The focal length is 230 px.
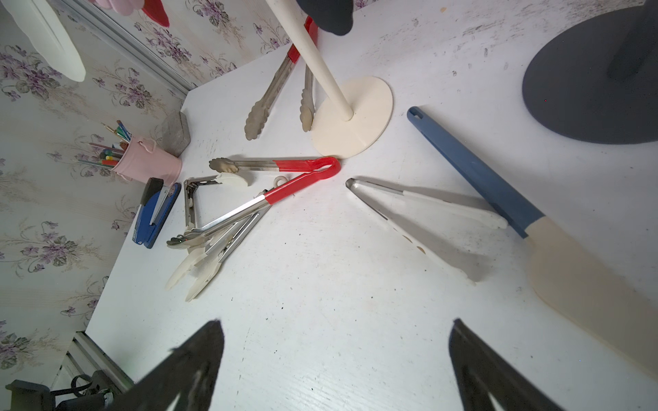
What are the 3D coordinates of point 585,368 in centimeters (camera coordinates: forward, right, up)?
(16.5, 18.3, -11.0)

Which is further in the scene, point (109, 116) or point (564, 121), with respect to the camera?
point (109, 116)

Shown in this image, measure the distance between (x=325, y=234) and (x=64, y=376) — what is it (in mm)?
741

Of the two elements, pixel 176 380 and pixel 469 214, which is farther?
pixel 469 214

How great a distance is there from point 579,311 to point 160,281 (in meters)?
0.62

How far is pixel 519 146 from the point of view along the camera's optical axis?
234mm

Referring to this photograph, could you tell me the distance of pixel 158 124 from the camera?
75.1cm

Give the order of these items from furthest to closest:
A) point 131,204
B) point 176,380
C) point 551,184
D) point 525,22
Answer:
point 131,204 > point 525,22 > point 551,184 > point 176,380

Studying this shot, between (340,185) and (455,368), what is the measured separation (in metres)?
0.26

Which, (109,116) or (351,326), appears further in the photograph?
(109,116)

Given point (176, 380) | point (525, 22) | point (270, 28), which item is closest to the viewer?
point (176, 380)

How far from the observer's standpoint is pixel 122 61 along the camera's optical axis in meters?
0.67

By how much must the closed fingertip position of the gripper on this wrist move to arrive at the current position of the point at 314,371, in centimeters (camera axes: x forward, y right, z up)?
(16.4, -2.0, -12.5)

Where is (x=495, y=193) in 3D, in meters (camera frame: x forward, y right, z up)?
(0.205, 0.146, 0.009)

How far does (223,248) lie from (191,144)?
37.7 centimetres

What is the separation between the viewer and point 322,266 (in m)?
0.30

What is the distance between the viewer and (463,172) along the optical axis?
234 millimetres

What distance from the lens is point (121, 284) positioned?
0.56 meters

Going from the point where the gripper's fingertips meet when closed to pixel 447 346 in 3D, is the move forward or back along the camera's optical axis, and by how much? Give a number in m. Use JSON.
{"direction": "forward", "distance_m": 0.114}

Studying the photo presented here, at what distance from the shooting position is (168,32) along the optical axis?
631 mm

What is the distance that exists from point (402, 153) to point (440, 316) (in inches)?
7.02

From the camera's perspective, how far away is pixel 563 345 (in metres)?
0.17

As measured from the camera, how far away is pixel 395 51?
36.5cm

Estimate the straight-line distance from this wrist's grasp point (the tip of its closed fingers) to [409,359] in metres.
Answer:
0.17

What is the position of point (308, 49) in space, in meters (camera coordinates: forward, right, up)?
(0.269, -0.026, 0.169)

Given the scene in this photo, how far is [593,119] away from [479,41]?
0.16 meters

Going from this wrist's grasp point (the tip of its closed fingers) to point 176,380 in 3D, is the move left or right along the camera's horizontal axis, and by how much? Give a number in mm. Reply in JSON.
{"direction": "left", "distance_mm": 48}
